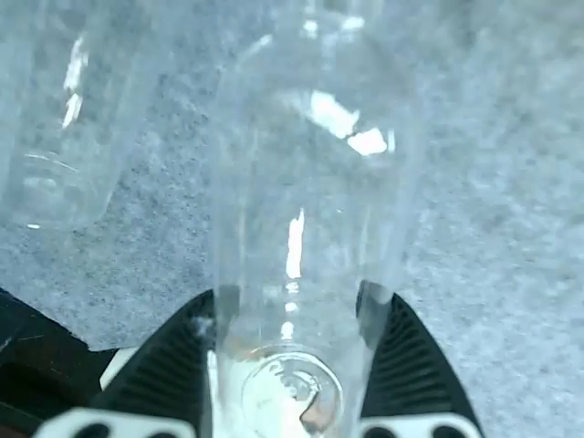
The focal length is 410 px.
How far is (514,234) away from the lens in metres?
0.163

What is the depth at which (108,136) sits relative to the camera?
6.00 inches

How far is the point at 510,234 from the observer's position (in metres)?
0.163

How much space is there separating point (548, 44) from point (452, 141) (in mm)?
40

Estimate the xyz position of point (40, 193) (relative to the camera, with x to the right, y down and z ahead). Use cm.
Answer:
(-10.5, -1.0, 16.5)

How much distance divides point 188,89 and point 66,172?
61mm

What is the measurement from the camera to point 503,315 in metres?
0.183

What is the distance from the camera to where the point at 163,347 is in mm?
92

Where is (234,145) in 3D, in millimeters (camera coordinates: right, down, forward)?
(-24, -26, 146)

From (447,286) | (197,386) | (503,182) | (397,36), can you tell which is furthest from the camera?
(447,286)

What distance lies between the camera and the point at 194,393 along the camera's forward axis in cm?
8.6

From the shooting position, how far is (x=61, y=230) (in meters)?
0.174

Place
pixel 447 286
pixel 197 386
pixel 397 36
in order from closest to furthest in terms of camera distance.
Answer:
pixel 197 386 → pixel 397 36 → pixel 447 286

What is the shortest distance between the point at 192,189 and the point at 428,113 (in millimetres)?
92

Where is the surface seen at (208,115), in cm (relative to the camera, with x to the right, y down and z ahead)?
(-3.3, -3.7, 14.7)

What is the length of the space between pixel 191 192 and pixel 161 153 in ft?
0.061

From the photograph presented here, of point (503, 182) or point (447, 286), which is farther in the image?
point (447, 286)

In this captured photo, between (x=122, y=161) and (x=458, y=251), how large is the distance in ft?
0.452

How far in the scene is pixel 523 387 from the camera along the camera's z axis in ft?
0.670

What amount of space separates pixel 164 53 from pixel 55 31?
0.035 metres

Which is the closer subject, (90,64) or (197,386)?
(197,386)

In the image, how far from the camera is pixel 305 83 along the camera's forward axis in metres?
0.132

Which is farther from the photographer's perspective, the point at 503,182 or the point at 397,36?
the point at 503,182
